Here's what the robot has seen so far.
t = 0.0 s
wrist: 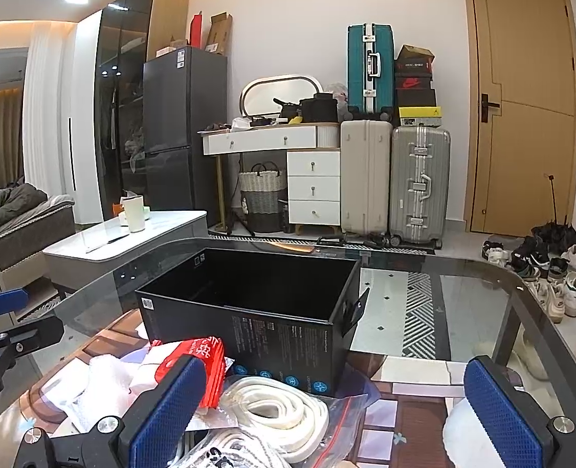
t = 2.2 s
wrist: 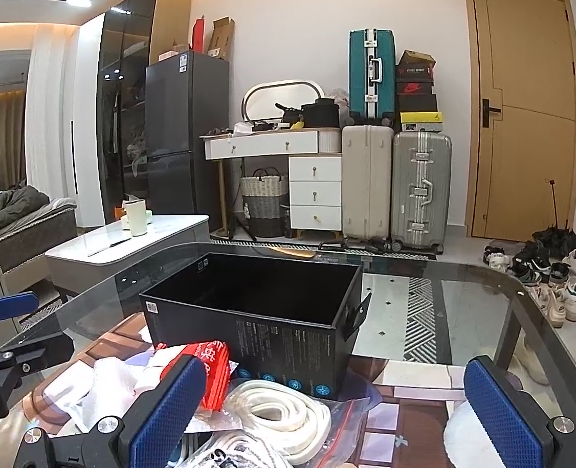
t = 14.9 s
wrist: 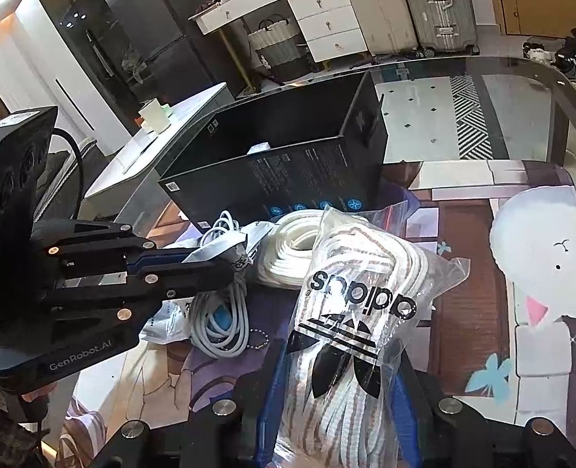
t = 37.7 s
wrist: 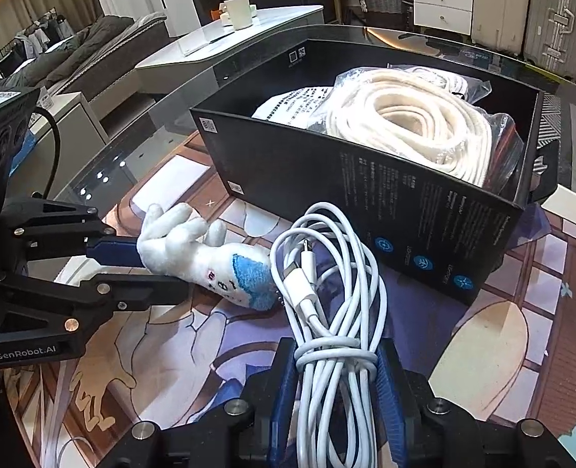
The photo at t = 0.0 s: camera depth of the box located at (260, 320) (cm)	21
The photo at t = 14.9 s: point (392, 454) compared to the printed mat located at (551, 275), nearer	point (392, 454)
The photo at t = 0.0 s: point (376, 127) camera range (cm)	170
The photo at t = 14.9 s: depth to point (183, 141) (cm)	61
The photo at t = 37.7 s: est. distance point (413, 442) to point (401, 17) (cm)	211
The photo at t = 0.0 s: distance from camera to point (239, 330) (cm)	22
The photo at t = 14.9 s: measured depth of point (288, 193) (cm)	23
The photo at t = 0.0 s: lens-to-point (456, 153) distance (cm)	197
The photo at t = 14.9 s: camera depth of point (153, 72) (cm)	212
